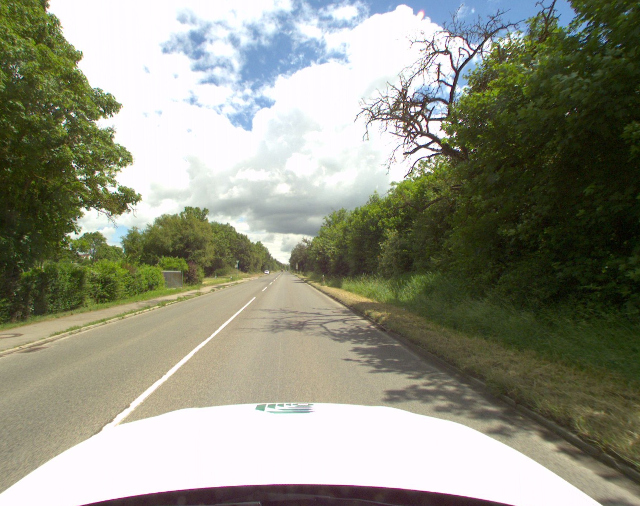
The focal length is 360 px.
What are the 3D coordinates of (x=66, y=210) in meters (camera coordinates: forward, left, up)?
(12.38, 9.49, 1.59)

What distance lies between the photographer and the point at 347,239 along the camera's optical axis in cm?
3758

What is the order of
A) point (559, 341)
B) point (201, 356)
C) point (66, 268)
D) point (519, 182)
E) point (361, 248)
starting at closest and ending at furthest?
1. point (201, 356)
2. point (559, 341)
3. point (519, 182)
4. point (66, 268)
5. point (361, 248)

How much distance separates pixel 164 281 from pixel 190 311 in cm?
1487

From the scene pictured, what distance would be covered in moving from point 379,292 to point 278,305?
5.04 metres

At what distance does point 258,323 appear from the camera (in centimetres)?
1031

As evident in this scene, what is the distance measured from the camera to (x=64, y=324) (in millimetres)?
10441

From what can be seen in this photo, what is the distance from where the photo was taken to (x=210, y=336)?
26.1 feet

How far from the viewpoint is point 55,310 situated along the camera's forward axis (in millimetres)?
13792

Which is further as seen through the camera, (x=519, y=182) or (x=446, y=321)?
(x=446, y=321)

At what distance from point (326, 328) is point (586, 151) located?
6.69m

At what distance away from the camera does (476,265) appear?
12632 mm

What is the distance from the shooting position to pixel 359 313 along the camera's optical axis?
40.5ft

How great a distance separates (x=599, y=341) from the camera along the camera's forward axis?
6.46 meters

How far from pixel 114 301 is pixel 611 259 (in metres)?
20.6

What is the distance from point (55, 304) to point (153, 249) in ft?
74.2

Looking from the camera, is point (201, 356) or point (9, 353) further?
point (9, 353)

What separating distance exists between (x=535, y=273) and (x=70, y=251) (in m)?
29.7

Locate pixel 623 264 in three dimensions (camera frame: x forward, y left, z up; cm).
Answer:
(821, -623, -26)

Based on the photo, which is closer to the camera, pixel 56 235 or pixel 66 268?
pixel 56 235

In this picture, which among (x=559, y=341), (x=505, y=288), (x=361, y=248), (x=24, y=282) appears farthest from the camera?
(x=361, y=248)

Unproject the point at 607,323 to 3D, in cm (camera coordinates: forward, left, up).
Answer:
(826, -601, -150)

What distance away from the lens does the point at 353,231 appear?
32.2 metres
